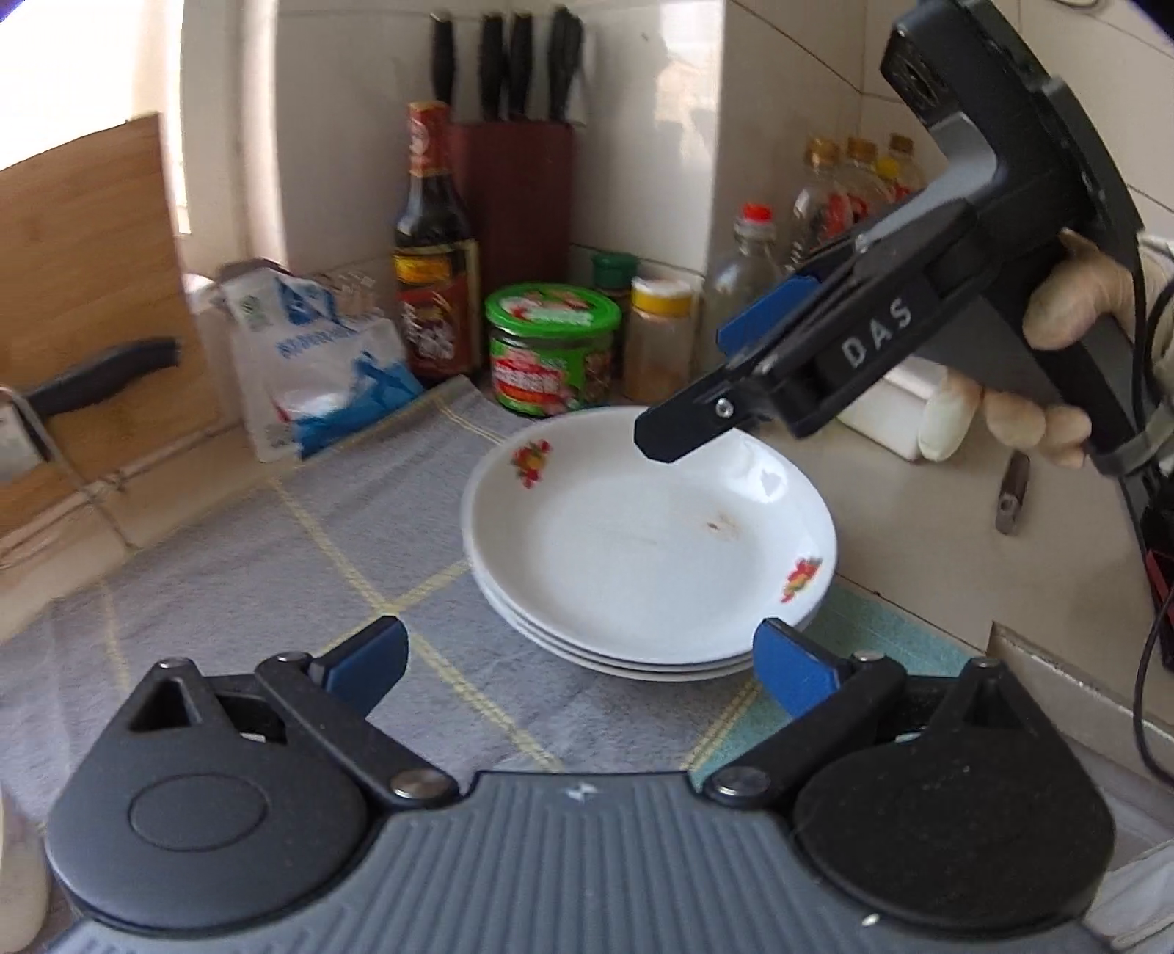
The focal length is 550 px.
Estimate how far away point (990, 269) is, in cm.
10.1
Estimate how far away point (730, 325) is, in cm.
23.7
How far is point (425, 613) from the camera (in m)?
0.26
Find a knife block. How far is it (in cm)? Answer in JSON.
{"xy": [511, 158], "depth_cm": 39.4}
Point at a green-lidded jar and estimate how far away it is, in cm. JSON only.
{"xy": [552, 345], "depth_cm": 38.6}
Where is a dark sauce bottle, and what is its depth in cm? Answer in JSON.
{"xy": [433, 249], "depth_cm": 37.9}
